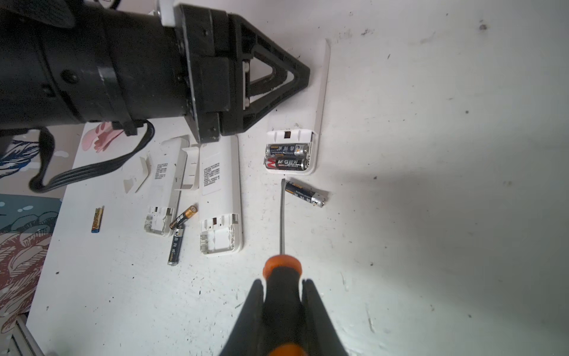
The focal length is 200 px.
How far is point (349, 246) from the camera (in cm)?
15.8
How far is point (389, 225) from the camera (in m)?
0.148
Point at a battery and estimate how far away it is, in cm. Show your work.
Location: (309, 195)
Opposite edges: (285, 185), (324, 203)
Size in pixels = sqrt((324 - 285)^2 + (203 - 185)^2) = 43 px
Actual size ≈ 3.9 cm
Depth = focal length * actual size / size in pixels = 200 * 3.9 / 43 = 18.1 cm
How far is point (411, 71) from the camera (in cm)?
16.2
